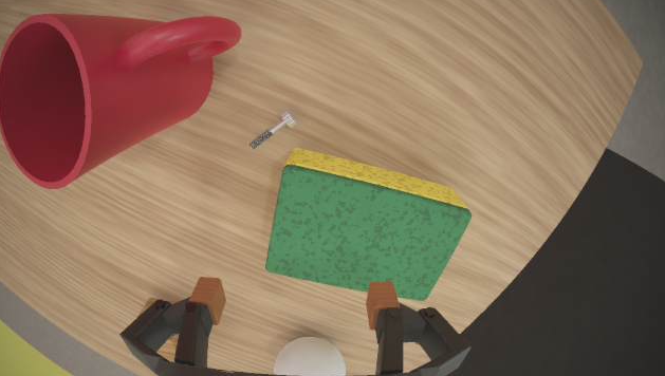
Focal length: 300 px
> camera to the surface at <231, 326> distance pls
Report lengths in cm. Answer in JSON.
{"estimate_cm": 26.2}
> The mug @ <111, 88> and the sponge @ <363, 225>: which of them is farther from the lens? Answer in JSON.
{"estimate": "sponge"}
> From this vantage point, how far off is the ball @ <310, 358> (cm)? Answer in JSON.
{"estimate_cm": 21.9}
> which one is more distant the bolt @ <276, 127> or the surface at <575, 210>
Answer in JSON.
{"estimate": "surface at <575, 210>"}
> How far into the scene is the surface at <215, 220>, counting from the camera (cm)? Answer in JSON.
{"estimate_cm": 21.1}
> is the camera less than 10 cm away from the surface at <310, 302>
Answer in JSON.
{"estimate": false}
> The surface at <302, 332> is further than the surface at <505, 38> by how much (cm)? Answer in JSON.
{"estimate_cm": 10.6}
